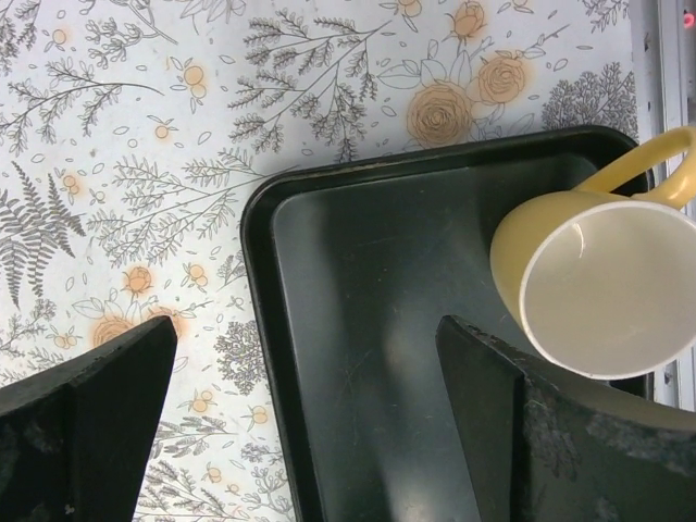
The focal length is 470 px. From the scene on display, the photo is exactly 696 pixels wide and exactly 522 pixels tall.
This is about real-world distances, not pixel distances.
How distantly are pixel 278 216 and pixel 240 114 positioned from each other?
0.07 m

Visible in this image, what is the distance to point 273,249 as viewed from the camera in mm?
317

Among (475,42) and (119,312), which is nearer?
(475,42)

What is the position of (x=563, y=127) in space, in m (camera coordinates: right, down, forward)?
(0.129, -0.080, 0.294)

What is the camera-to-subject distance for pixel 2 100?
11.91 inches

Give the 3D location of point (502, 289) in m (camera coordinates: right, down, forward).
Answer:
(0.079, 0.015, 0.249)

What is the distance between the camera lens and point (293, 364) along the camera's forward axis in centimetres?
33.7

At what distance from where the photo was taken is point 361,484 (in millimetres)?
361

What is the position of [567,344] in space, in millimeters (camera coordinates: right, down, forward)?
(100, 38, 224)

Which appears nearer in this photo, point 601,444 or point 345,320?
point 601,444

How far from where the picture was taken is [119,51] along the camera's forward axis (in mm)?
293

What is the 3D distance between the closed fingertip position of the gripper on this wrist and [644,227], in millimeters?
173

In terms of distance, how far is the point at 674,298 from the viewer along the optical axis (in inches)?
8.48

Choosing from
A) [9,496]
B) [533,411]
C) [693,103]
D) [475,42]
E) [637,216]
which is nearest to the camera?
[9,496]

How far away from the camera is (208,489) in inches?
14.55

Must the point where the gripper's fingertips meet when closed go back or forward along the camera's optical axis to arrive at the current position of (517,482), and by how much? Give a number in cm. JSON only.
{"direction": "back", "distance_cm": 5.3}

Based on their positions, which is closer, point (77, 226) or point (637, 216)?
point (637, 216)

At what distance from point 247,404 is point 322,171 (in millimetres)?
186

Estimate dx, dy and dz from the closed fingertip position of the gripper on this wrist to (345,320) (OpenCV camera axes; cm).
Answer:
(1.1, 2.1, 18.1)

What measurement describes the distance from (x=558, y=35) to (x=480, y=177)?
0.09 m

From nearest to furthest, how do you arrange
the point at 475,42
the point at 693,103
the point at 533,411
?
the point at 533,411 < the point at 475,42 < the point at 693,103

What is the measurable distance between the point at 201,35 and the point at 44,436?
279 millimetres

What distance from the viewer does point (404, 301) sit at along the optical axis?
325 mm

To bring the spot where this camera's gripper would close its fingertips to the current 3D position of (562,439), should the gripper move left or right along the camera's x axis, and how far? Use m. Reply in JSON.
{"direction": "right", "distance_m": 0.049}

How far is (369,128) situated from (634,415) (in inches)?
9.95

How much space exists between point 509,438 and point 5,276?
37.6 cm

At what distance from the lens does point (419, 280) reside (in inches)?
12.62
